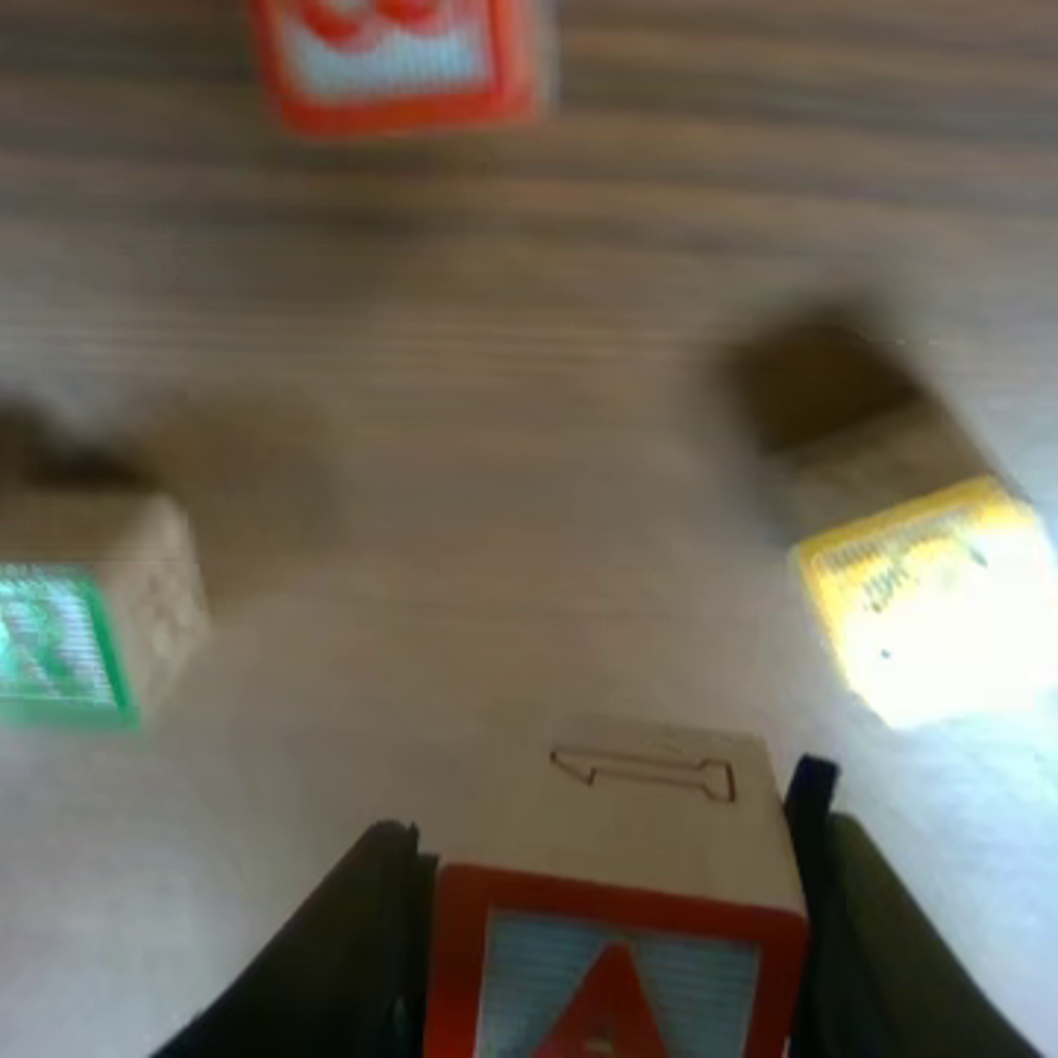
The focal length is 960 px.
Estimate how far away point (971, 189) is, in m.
0.148
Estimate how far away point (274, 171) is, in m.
0.153
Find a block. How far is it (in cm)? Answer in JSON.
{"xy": [66, 603], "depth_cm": 15.9}
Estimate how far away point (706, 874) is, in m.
0.080
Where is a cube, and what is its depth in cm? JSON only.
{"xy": [618, 900], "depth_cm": 7.8}
